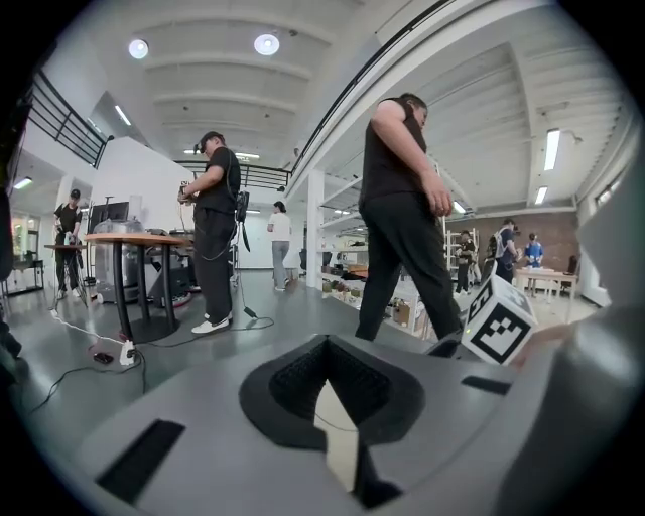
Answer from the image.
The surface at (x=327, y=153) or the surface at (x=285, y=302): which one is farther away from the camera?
The surface at (x=327, y=153).

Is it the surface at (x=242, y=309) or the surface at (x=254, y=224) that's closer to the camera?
The surface at (x=242, y=309).

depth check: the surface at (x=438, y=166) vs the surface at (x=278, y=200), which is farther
The surface at (x=278, y=200).

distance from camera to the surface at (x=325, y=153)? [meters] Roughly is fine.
2.3 metres.

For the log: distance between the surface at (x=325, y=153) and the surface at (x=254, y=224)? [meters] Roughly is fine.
4.2 metres.

